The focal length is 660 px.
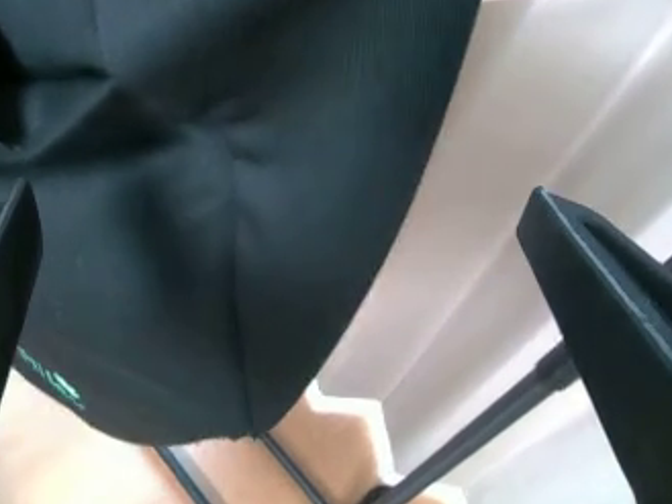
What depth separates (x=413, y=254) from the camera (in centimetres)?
97.6

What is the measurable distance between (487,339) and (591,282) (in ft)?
2.77

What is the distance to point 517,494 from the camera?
3.419ft

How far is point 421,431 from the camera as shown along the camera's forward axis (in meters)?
1.16

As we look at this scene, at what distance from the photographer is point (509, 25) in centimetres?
68.1

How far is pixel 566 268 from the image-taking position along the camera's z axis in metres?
0.14

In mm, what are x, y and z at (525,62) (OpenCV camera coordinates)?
(188, -192, 692)

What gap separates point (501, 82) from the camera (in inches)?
28.55

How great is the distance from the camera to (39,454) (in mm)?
1022

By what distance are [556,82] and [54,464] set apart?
0.92 meters

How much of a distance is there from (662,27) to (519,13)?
5.10 inches

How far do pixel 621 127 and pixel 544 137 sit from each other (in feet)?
0.27

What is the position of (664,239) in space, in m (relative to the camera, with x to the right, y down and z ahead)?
(0.315, -0.012, 0.688)

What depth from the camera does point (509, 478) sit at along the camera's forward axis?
1043mm

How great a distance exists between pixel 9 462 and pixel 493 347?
77.9cm

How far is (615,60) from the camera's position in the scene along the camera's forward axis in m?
0.63

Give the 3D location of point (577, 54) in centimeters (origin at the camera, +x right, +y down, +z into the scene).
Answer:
(22.4, -18.8, 65.3)

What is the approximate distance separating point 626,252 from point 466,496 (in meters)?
1.11
